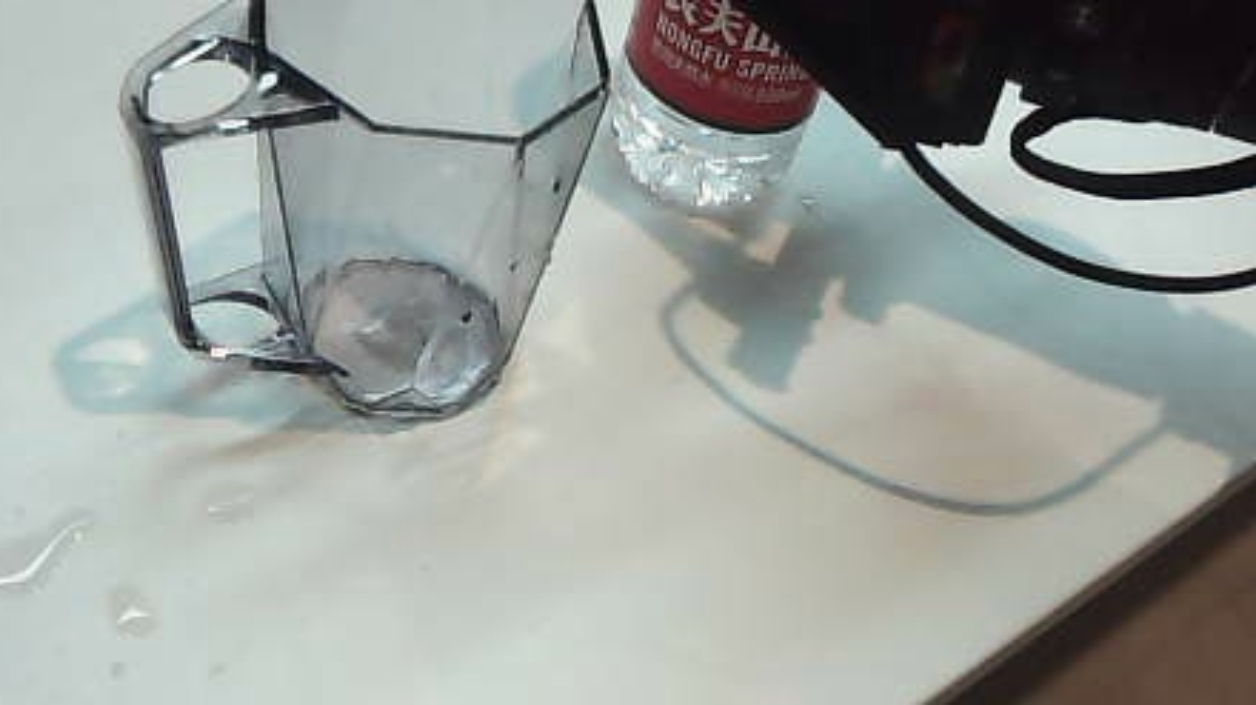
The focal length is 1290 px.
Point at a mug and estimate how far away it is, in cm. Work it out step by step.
Position in the image: (409, 141)
Endpoints: (134, 68), (561, 222)
Apparent size = √((561 − 134)² + (222 − 68)²) = 454 px
True size ≈ 10.1 cm
Depth = focal length × true size ÷ apparent size = 1290 × 10.1 ÷ 454 = 28.7 cm
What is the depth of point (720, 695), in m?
0.324
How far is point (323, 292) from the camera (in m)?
0.321
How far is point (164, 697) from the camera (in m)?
0.291
